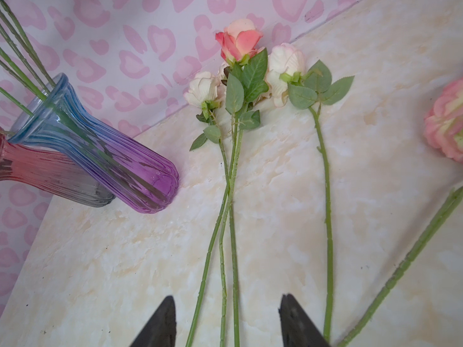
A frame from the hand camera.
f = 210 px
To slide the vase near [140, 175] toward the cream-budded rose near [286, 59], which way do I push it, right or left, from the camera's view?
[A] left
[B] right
[B]
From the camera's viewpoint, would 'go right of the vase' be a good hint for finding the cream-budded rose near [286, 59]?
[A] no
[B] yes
[B]
